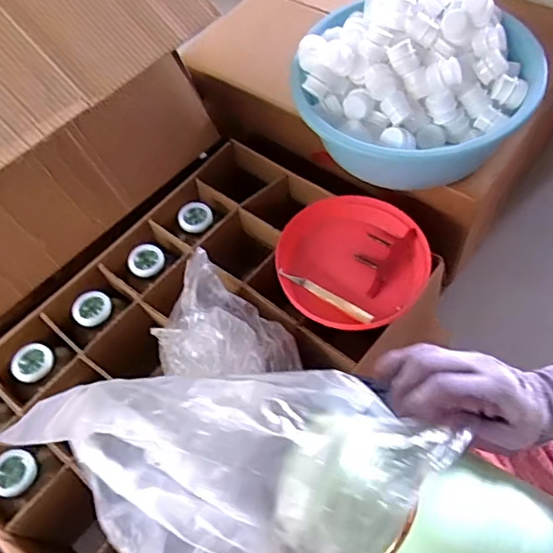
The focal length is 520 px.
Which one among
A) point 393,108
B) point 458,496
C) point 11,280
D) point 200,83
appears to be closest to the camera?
point 458,496

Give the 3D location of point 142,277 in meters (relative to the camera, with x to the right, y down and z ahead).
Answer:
(-0.219, 0.000, 0.867)

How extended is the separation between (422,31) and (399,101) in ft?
0.412

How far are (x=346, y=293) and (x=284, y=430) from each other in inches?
18.16

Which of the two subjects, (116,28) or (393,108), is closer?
(116,28)

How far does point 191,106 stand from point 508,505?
0.808m

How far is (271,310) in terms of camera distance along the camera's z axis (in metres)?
0.788

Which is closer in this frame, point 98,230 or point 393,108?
point 393,108

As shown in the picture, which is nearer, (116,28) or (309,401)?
(309,401)

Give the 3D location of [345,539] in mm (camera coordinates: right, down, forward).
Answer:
(40, 152, 303)

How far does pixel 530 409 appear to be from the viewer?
1.188 ft

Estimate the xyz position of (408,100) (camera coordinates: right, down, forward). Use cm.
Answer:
(19.8, -26.4, 75.9)

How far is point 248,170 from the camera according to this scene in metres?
1.022

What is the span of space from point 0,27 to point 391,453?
0.645 metres

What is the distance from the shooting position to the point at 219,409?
0.353 m

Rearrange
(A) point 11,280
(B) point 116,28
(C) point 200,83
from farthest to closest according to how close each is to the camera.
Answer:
(C) point 200,83 > (A) point 11,280 > (B) point 116,28

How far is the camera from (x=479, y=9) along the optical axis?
2.498ft

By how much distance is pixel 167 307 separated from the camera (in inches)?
32.53

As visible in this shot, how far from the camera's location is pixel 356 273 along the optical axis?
80.7 centimetres

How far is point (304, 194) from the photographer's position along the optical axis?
3.100 feet

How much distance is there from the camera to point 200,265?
78.2cm

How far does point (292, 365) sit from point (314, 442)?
15.76 inches

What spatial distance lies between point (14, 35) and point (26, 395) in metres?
0.499
